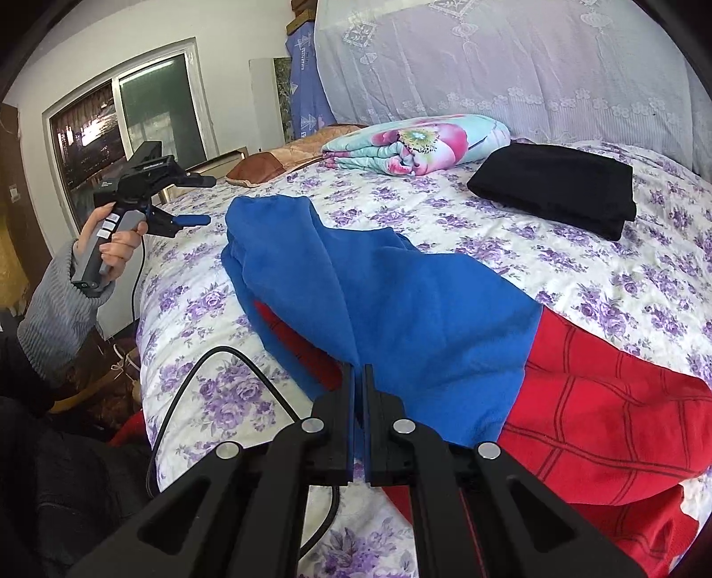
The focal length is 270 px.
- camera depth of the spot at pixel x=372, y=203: 44.2 cm.
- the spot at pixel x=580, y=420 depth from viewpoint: 10.7 cm.
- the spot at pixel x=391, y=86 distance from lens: 81.8 cm.
